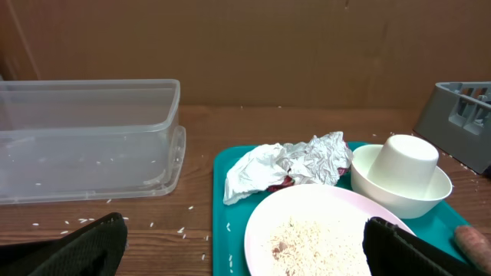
Measured from the fingertips, the plate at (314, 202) is 0.243 m away.
Measured from the fingertips, the white bowl at (408, 207) is 0.274 m away.
Measured from the fingertips, the thin brown sausage is 0.304 m away.
